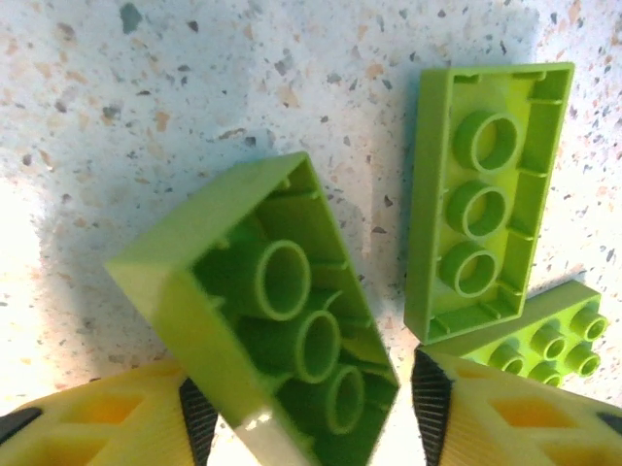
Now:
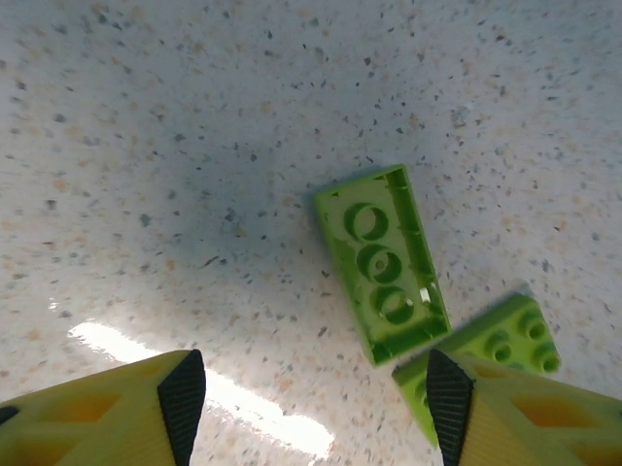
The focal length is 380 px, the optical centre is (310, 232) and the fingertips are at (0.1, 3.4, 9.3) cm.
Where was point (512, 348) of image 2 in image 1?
[565, 344]
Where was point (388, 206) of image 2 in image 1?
[521, 124]
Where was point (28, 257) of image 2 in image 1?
out of view
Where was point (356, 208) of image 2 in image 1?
[483, 113]
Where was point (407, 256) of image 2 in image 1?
[511, 207]
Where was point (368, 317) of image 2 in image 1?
[435, 277]
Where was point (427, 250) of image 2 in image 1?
[541, 204]
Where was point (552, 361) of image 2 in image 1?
[590, 364]
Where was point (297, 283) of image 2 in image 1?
[347, 204]
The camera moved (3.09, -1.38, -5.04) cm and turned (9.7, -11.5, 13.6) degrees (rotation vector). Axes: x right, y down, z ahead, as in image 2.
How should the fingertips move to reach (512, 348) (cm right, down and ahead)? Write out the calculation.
Same point in image 1: (565, 344)
Lens distortion: small
Corrected for the turn = (565, 344) rotated by (-9.7, 11.5, -13.6) degrees = (751, 356)
Disparity in x = 751 − 512 = 239 px
Pixels from centre = 751 − 310 = 441 px
Depth = (focal length × move right − pixels from centre × move ahead) / disparity = (380 × 3.09 − 441 × (-5.04)) / 239 = (1174.2 − (-2222.64)) / 239 = 3396.84 / 239 = 14.2 cm
Right of the camera = (x − centre x) × depth / focal length = (512 − 310) × 14.2 / 380 = 7.5 cm
Down from the camera = (y − centre y) × depth / focal length = (348 − 232) × 14.2 / 380 = 4.3 cm
Offset = (right, down, depth) − fingertips = (7.5, 4.3, 14.2) − (0.1, 3.4, 9.3) = (7.4, 0.9, 4.9) cm
Between the fingers? no
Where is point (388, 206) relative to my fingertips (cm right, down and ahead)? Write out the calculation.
Same point in image 1: (521, 124)
Lens distortion: small
Corrected for the turn = (521, 124) rotated by (-9.7, 11.5, -13.6) degrees = (592, 121)
Disparity in x = 592 − 388 = 204 px
Pixels from centre = 592 − 310 = 282 px
Depth = (focal length × move right − pixels from centre × move ahead) / disparity = (380 × 3.09 − 282 × (-5.04)) / 204 = (1174.2 − (-1421.28)) / 204 = 2595.48 / 204 = 12.7 cm
Right of the camera = (x − centre x) × depth / focal length = (388 − 310) × 12.7 / 380 = 2.6 cm
Down from the camera = (y − centre y) × depth / focal length = (206 − 232) × 12.7 / 380 = -0.9 cm
Offset = (right, down, depth) − fingertips = (2.6, -0.9, 12.7) − (0.1, 3.4, 9.3) = (2.5, -4.3, 3.4) cm
Between the fingers? no
